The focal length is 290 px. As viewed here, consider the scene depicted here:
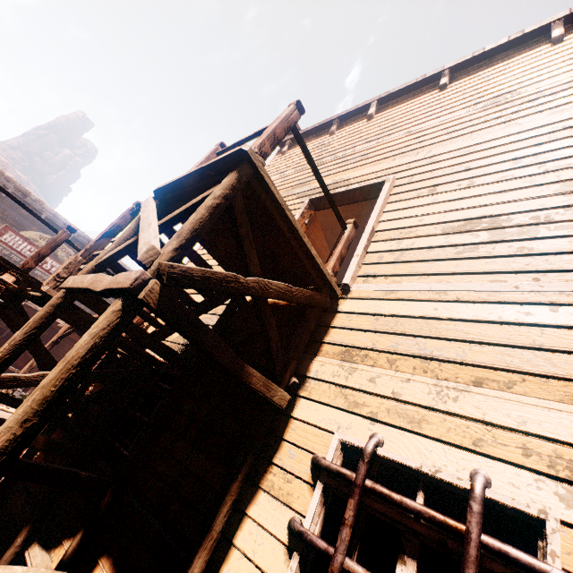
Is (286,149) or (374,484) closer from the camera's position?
(374,484)

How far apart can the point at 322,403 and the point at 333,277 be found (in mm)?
1452

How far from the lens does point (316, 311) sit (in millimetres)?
3223

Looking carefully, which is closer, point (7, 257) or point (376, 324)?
point (376, 324)

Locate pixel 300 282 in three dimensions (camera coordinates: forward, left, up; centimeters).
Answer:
(359, -17, 5)

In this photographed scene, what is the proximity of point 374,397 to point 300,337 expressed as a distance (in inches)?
36.1

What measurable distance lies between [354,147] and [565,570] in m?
6.88

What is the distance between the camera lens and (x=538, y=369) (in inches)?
81.4

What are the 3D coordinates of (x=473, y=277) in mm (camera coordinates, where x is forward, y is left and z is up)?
(2836, -1848, 93)

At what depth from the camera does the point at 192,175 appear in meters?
2.88

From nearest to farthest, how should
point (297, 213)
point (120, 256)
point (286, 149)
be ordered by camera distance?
1. point (120, 256)
2. point (297, 213)
3. point (286, 149)

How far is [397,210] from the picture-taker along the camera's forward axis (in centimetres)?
417

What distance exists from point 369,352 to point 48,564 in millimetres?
4173

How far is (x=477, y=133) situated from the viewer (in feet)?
14.5

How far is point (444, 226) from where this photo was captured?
348 centimetres

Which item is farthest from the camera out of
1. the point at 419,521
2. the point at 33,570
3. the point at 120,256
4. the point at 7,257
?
the point at 7,257

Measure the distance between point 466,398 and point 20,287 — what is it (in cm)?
467

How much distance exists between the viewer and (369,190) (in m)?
4.92

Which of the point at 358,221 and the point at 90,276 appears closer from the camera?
the point at 90,276

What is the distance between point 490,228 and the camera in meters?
3.10

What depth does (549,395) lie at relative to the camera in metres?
1.96

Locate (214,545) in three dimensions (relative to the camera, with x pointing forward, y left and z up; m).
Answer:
(2.19, 0.55, -1.98)

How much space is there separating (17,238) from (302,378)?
68.1 feet
